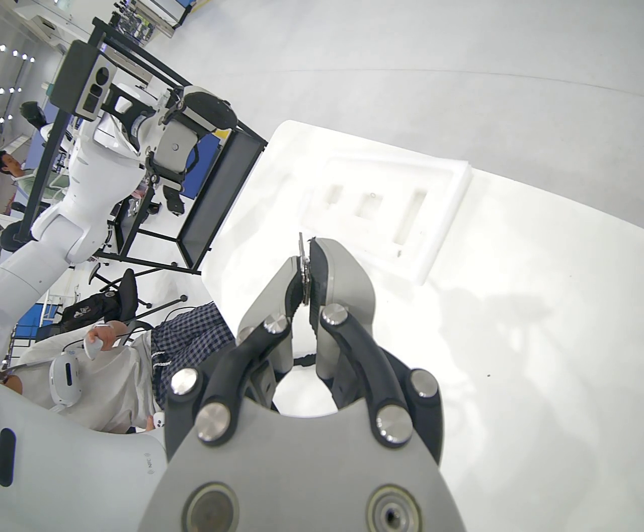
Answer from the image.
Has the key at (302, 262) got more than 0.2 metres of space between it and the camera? no
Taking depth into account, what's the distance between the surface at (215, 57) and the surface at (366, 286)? 4.066 metres
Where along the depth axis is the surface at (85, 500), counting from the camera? 0.280 metres
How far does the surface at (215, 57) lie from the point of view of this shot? 2.943 metres
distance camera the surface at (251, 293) 0.653 metres
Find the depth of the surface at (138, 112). 0.301 metres
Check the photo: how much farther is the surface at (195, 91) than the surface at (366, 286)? 0.153 metres
